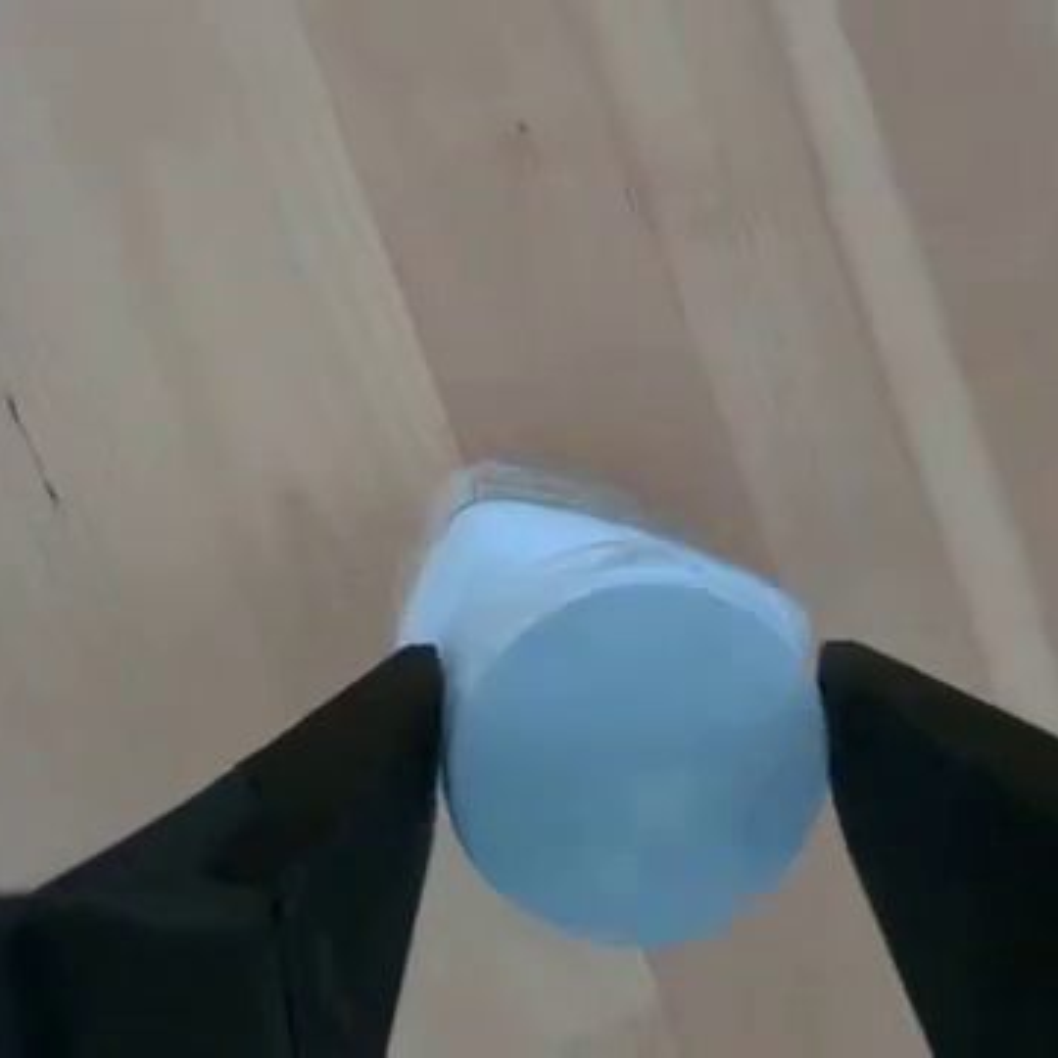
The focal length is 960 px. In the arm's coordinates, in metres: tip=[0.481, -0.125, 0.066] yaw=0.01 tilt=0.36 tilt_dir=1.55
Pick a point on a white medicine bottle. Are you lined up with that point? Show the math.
White medicine bottle: at (624, 750)
Where the gripper would land: (636, 684)
Error right in the picture ~ -0.003 m
Error up in the picture ~ -0.004 m
Picture right, in the arm's axes = (cos(yaw), sin(yaw)) = (cos(0.01), sin(0.01)) = (1.000, 0.010)
Picture up, in the arm's axes = (-sin(yaw), cos(yaw)) = (-0.010, 1.000)
Move = error right * picture right + error up * picture up = -0.003 * (1.000, 0.010) + (-0.004) * (-0.010, 1.000) = (-0.003, -0.004) m
New position = tip + move = (0.481, -0.125) + (-0.003, -0.004) = (0.478, -0.129) m
Distance to move = sqrt((-0.003)**2 + (-0.004)**2) = 0.005 m
Lined up (within 0.02 m)? 0.005 < 0.02, so yes
